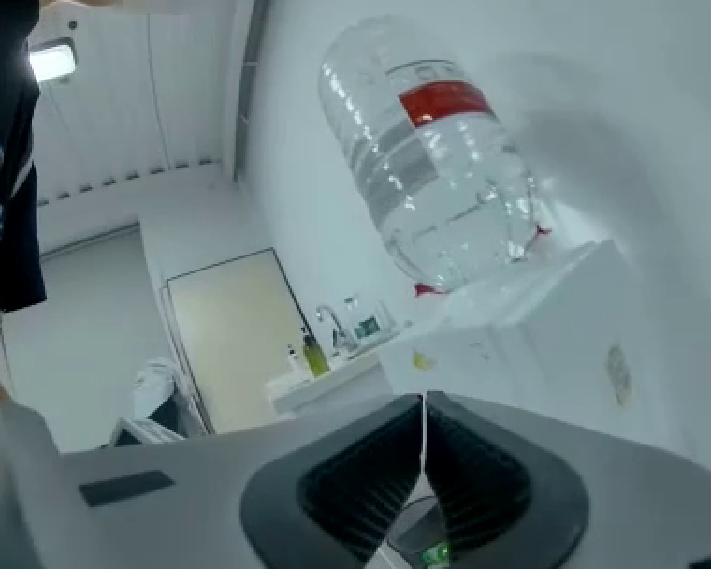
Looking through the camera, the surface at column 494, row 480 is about 0.06 m away.
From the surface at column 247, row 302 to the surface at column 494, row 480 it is 2.20 m.
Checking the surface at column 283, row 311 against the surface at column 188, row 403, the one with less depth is the surface at column 188, row 403.
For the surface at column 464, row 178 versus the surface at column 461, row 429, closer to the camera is the surface at column 461, row 429.
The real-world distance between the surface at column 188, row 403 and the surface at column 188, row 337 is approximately 0.44 m.
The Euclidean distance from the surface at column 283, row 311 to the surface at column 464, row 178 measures 1.99 m.
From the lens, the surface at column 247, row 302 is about 2.10 m away.
